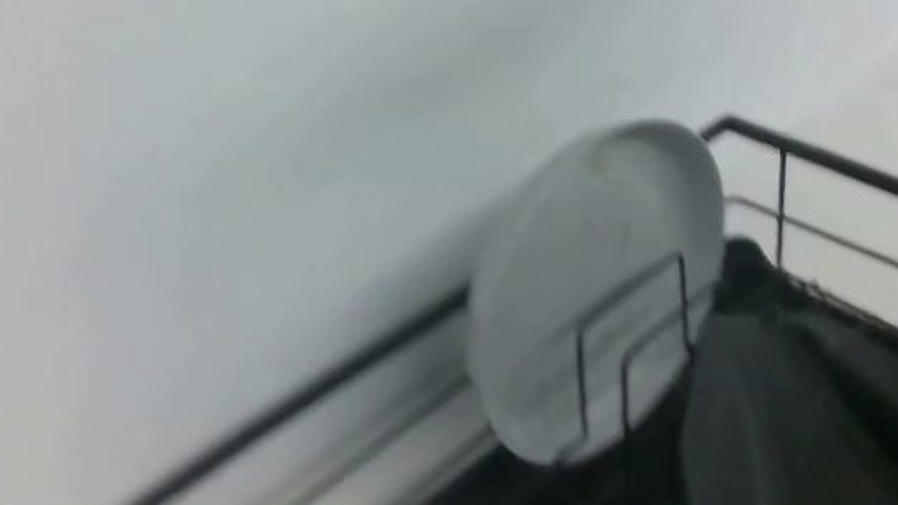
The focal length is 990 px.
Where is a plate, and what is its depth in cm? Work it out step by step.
Location: (628, 200)
Edges: (495, 434), (681, 127)
Span in pixels = sqrt((681 - 495)**2 + (434 - 127)**2) = 359 px
Physical span ~ 17.9 cm
Distance = focal length * physical span / span in pixels = 990 * 17.9 / 359 = 49.4 cm
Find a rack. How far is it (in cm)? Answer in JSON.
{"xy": [226, 450], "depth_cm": 52.4}
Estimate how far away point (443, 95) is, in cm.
53.8
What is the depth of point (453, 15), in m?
0.522
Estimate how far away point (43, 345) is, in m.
0.441
